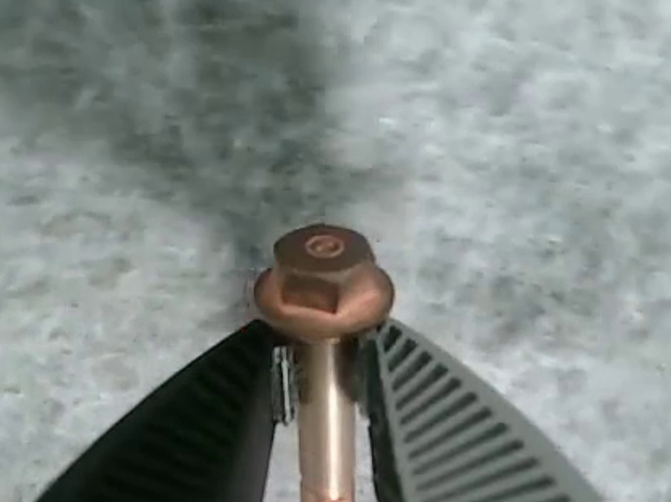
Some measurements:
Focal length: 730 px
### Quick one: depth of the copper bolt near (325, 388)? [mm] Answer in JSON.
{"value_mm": 114}

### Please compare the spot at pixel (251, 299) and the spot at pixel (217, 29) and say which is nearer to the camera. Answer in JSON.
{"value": "spot at pixel (217, 29)"}

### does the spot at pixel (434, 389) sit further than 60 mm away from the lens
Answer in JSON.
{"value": true}

